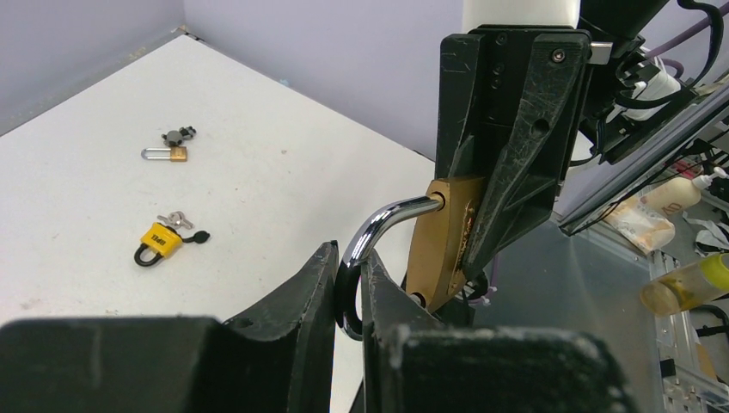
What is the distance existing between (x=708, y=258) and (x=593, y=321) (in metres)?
0.23

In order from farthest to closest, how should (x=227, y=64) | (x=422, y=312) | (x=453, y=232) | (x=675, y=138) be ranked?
(x=227, y=64) → (x=675, y=138) → (x=453, y=232) → (x=422, y=312)

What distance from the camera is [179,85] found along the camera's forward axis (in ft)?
2.54

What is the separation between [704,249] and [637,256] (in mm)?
1984

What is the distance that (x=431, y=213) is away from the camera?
0.556 feet

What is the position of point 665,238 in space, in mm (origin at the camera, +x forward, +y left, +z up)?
(836, -691, -62)

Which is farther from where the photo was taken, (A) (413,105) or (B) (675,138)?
(A) (413,105)

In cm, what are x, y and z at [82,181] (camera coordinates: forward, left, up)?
(59.6, 45.3, 4.8)

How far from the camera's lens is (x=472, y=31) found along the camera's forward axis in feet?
0.66

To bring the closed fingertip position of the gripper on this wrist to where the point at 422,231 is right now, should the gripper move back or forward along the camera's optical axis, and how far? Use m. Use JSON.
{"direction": "forward", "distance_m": 0.023}

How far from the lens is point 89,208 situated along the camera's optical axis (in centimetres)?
57.5

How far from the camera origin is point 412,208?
0.15 meters

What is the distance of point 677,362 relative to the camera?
688 mm

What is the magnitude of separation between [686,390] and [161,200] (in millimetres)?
986

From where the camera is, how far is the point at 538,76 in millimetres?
177

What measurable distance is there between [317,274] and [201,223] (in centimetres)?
56.1

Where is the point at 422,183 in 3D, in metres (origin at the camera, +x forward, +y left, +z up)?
(0.797, -0.129, 0.059)

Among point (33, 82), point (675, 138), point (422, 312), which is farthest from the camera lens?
point (33, 82)

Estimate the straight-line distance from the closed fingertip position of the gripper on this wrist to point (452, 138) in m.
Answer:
0.09

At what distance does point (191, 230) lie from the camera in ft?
1.97

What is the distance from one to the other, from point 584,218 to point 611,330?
0.744ft

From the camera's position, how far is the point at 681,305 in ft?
2.40

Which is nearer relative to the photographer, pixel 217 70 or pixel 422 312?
pixel 422 312

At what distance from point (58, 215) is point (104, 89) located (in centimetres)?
29.2

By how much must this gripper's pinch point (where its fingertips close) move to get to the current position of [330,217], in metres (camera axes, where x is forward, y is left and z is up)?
(0.536, 0.053, 0.006)

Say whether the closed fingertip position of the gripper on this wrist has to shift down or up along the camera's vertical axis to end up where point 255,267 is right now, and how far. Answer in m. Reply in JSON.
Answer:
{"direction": "down", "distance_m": 0.072}
